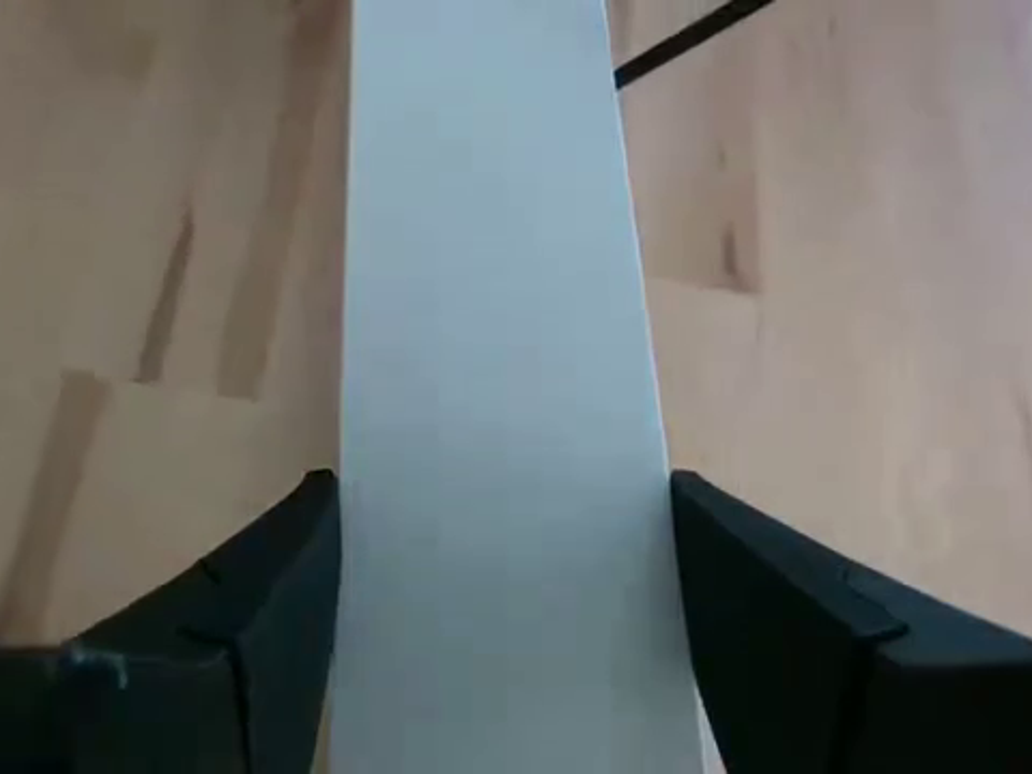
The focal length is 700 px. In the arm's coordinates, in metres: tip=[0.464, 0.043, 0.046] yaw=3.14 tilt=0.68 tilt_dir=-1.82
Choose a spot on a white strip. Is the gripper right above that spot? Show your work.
White strip: at (512, 669)
Where the gripper would land: (507, 508)
Error right in the picture ≈ -0.002 m
Error up in the picture ≈ -0.023 m
Picture right, in the arm's axes = (cos(yaw), sin(yaw)) = (cos(3.14), sin(3.14)) = (-1.000, 0.002)
Picture up, in the arm's axes = (-sin(yaw), cos(yaw)) = (-0.002, -1.000)
Move = error right × picture right + error up × picture up = -0.002 × (-1.000, 0.002) + (-0.023) × (-0.002, -1.000) = (0.002, 0.023) m
Goal = tip + move = (0.464, 0.043) + (0.002, 0.023) = (0.466, 0.066) m
Length of the move = √(0.002² + 0.023²) = 0.023 m
Lined up (within 0.02 m)? 0.023 ≥ 0.02, so no
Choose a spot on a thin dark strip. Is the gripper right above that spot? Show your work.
Thin dark strip: at (699, 33)
Where the gripper would land: (507, 508)
Error right in the picture ≈ 0.086 m
Error up in the picture ≈ 0.161 m
Picture right, in the arm's axes = (cos(yaw), sin(yaw)) = (cos(3.14), sin(3.14)) = (-1.000, 0.002)
Picture up, in the arm's axes = (-sin(yaw), cos(yaw)) = (-0.002, -1.000)
Move = error right × picture right + error up × picture up = 0.086 × (-1.000, 0.002) + 0.161 × (-0.002, -1.000) = (-0.086, -0.161) m
Goal = tip + move = (0.464, 0.043) + (-0.086, -0.161) = (0.378, -0.118) m
Length of the move = √((-0.086)² + (-0.161)²) = 0.183 m
Lined up (within 0.02 m)? 0.183 ≥ 0.02, so no
